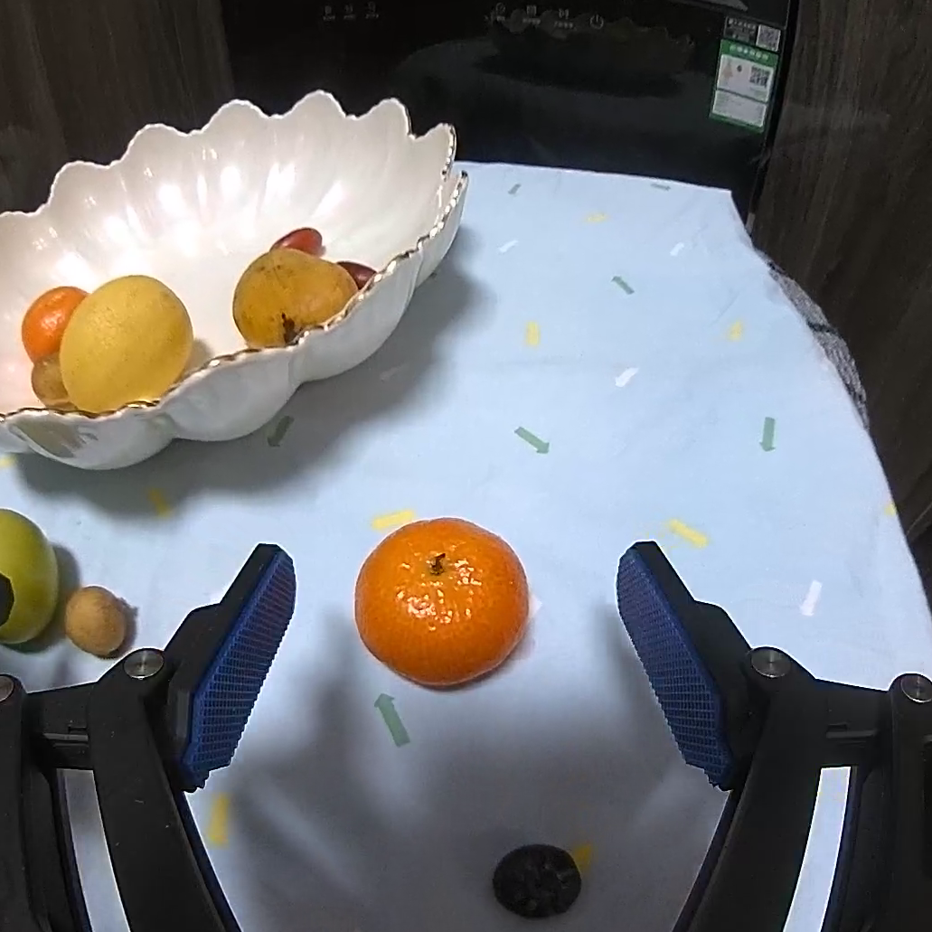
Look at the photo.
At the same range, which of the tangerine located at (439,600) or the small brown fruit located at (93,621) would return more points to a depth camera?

The tangerine.

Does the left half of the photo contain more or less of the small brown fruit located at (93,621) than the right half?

More.

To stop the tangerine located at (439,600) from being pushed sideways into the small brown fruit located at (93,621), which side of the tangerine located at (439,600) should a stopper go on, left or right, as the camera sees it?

Left.

